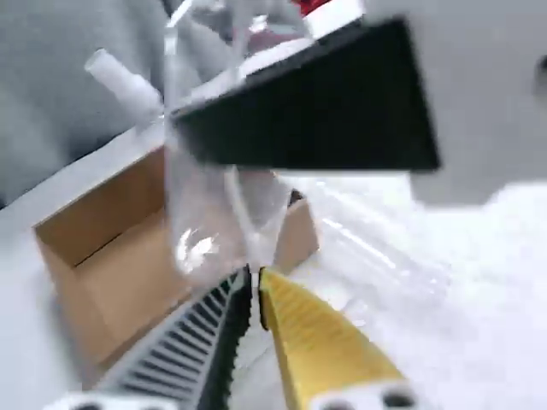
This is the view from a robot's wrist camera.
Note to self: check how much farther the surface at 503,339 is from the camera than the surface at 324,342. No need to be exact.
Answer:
109 millimetres, approximately.
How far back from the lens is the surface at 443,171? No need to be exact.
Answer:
Approximately 66 millimetres.
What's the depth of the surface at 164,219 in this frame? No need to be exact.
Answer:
308 millimetres.
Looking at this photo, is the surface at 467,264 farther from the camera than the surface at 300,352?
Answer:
Yes.
